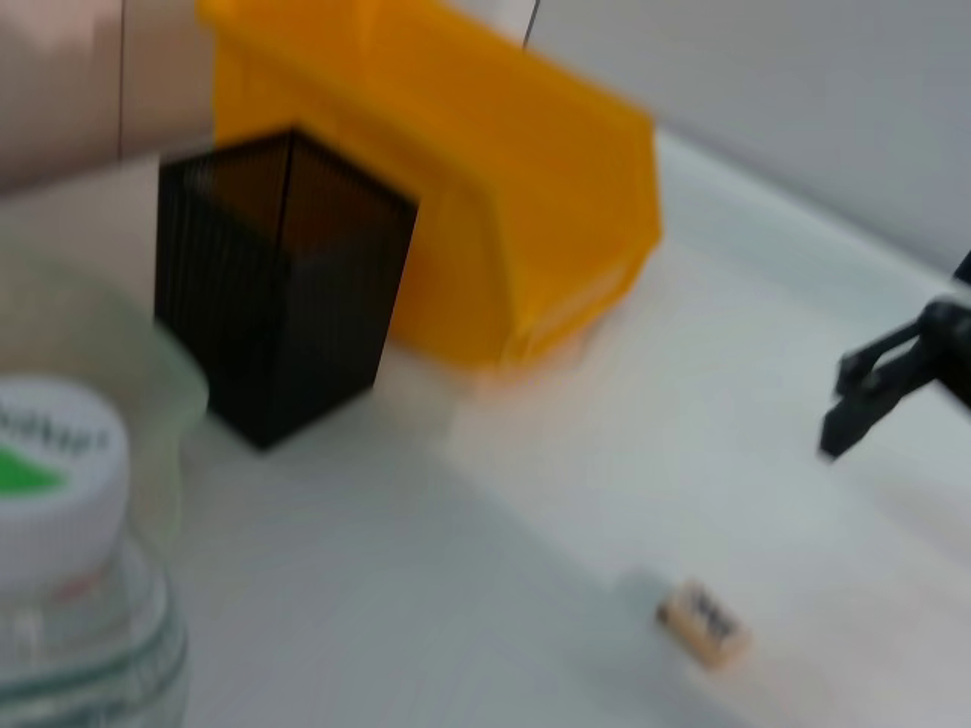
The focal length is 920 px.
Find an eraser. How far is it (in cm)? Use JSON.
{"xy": [701, 627], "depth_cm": 35.4}
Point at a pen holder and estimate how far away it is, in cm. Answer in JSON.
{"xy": [289, 281], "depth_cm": 33.2}
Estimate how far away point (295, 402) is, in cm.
37.2
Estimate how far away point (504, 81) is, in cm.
49.9
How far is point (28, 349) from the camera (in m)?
0.35
